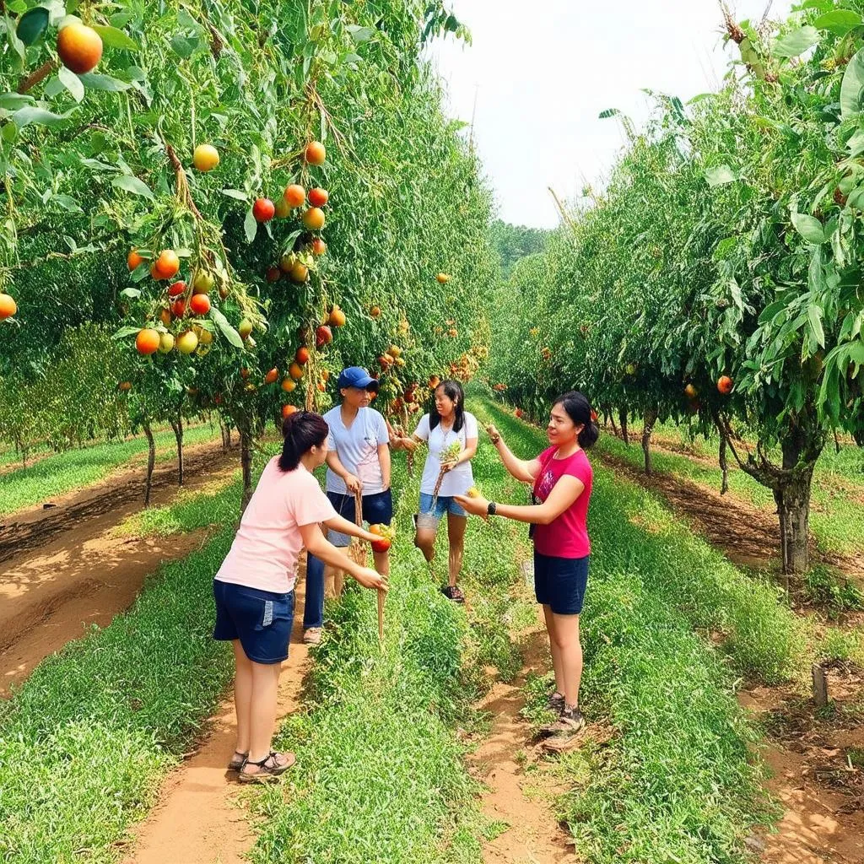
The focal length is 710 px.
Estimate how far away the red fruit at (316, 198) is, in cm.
345.9
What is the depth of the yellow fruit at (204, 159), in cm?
264.8
